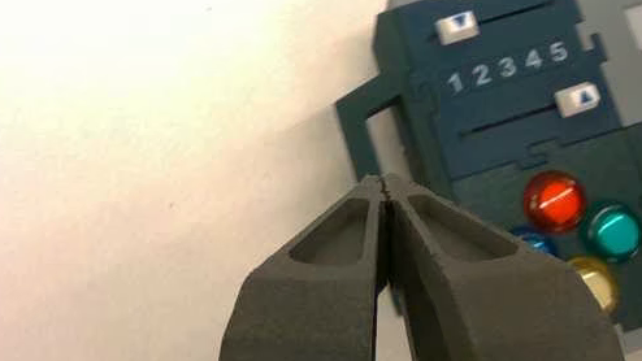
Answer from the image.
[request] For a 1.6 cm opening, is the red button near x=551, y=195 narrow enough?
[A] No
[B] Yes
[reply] [A]
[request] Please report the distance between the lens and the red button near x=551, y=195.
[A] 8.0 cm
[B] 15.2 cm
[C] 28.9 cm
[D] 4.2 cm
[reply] [C]
